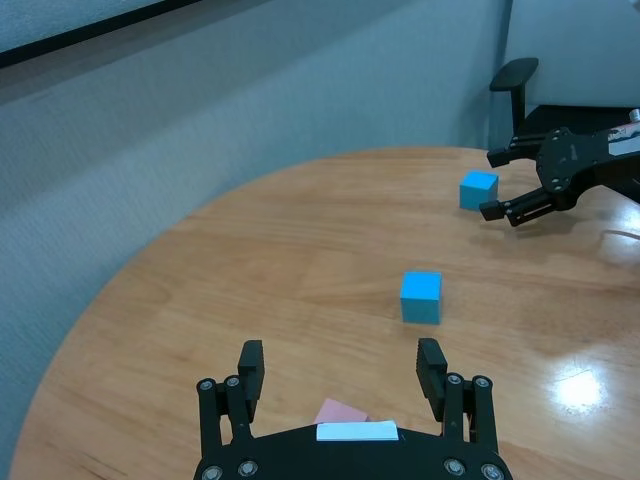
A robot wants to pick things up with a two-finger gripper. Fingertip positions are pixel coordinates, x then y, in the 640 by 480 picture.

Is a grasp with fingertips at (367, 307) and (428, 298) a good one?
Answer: No

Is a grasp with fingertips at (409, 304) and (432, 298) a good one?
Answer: No

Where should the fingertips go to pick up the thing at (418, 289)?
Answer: [[392, 301], [454, 306]]

